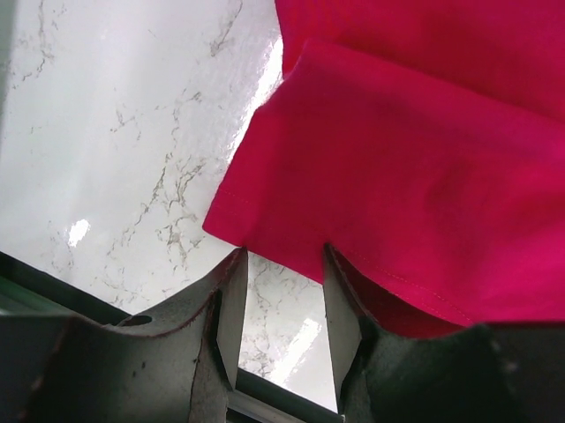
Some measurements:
Q1. How far across, left or right, is the red cloth @ [404, 147] from the jaws?
A1. 0.045 metres right

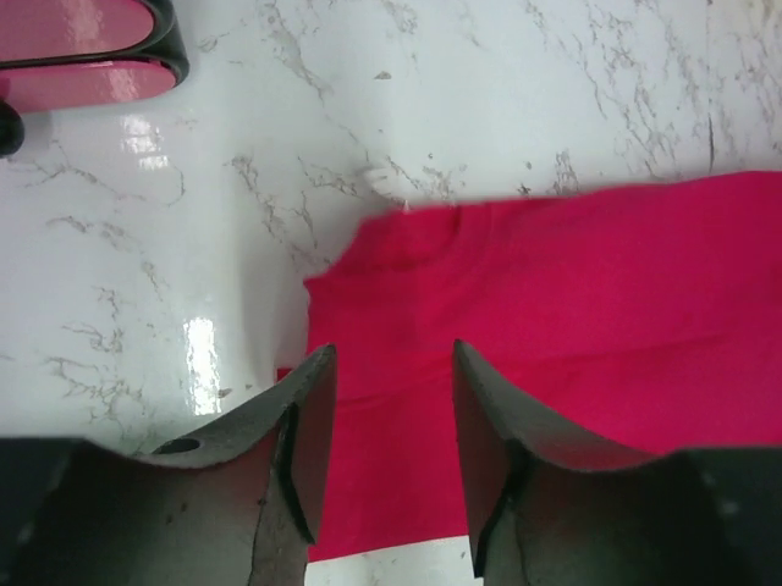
Q2. How far across, left or right, is the red cloth @ [626, 304] from the jaws?
A2. 0.170 metres right

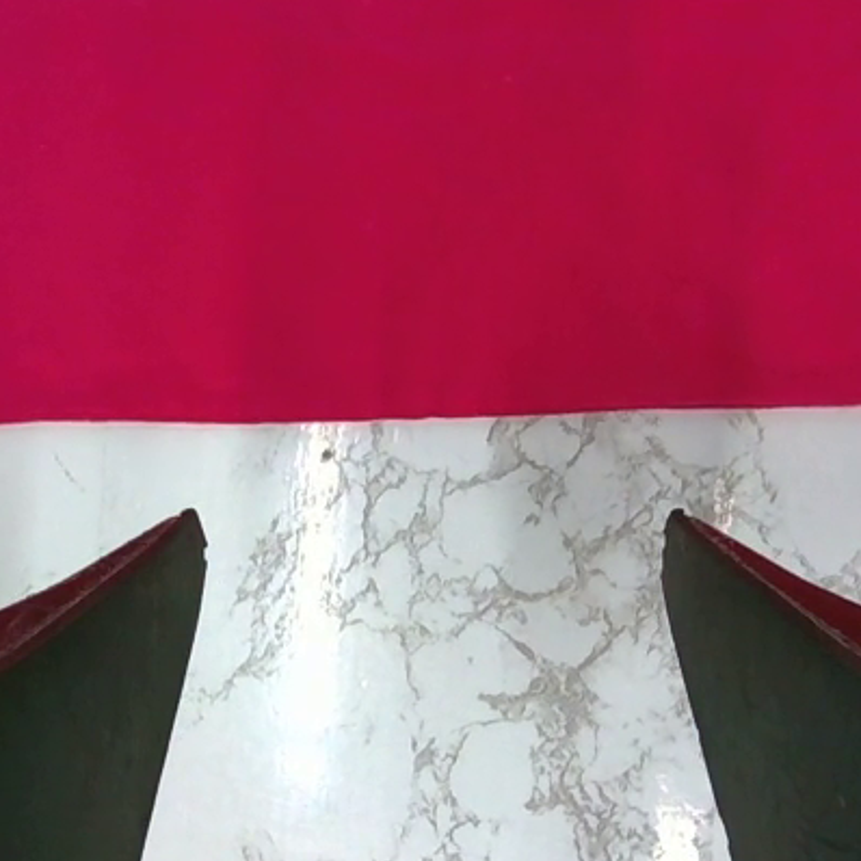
Q3. How far across, left or right, is the red cloth @ [189, 159] from the jaws?
A3. 0.076 metres left

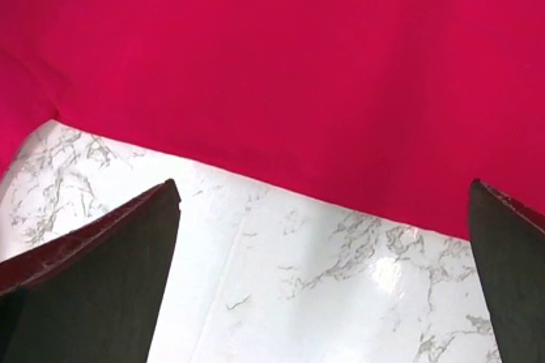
Q4. How far across, left or right, is the red cloth @ [361, 9] from the jaws?
A4. 0.021 metres right

